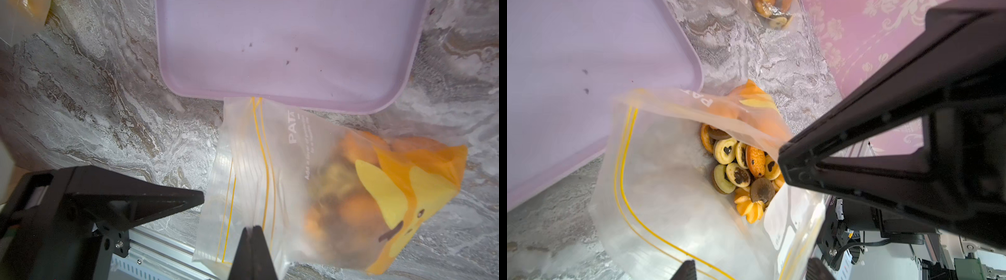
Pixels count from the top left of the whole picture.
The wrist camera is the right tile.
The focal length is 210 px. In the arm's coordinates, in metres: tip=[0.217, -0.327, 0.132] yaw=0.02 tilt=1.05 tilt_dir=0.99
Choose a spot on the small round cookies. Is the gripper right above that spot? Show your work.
Small round cookies: pixel (738, 172)
Spot straight below the gripper: (650, 248)
Error right in the image ≈ 0.071 m
Error up in the image ≈ 0.068 m
Image right, in the arm's axes = (cos(yaw), sin(yaw)) = (cos(0.02), sin(0.02)) = (1.000, 0.020)
Image up, in the arm's axes = (-sin(yaw), cos(yaw)) = (-0.020, 1.000)
Move = error right × image right + error up × image up = 0.071 × (1.000, 0.020) + 0.068 × (-0.020, 1.000) = (0.070, 0.069) m
New position = tip + move = (0.217, -0.327) + (0.070, 0.069) = (0.287, -0.258) m
Distance to move = √(0.070² + 0.069²) = 0.098 m
Lined up (within 0.02 m)? 0.098 ≥ 0.02, so no
